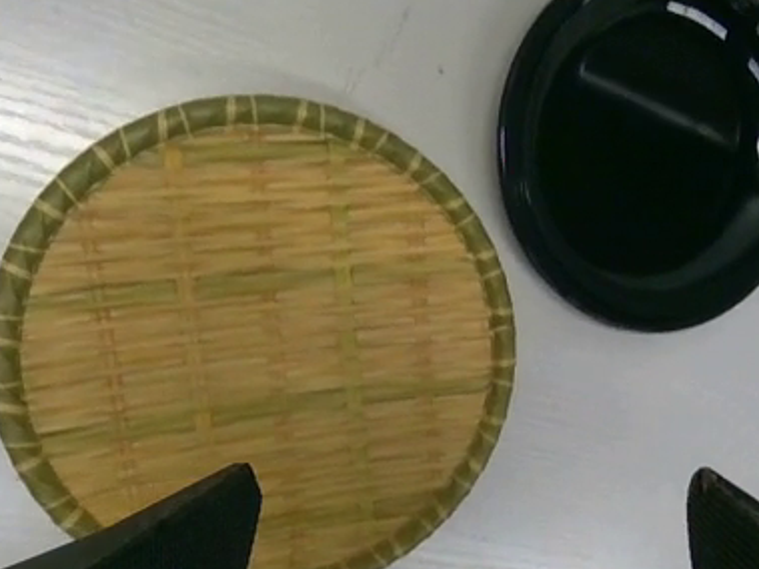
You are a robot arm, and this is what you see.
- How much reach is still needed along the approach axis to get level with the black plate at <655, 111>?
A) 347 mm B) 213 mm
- B) 213 mm
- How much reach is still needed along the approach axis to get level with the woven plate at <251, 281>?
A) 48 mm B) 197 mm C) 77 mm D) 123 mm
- D) 123 mm
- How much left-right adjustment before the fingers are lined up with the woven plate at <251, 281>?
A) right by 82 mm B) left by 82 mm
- B) left by 82 mm
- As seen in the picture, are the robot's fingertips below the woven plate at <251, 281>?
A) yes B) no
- A) yes
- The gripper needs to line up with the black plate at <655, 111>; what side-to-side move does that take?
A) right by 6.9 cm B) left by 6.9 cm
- A) right by 6.9 cm
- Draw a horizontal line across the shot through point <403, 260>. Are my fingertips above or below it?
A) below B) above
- A) below
